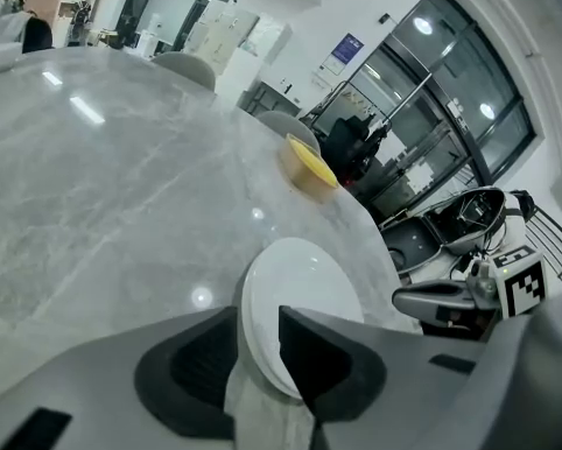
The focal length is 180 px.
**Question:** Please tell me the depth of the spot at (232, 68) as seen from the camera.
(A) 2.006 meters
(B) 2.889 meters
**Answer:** A

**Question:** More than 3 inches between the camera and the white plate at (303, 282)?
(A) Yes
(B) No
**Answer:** A

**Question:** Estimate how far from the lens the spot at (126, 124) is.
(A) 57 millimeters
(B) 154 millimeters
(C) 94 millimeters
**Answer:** B

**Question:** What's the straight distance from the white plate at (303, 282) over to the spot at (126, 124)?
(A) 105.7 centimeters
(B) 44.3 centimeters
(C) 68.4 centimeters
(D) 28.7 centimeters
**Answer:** D

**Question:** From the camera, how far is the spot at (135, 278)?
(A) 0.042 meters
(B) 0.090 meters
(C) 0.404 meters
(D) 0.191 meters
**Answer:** B

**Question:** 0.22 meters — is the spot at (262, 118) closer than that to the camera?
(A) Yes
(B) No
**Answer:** B

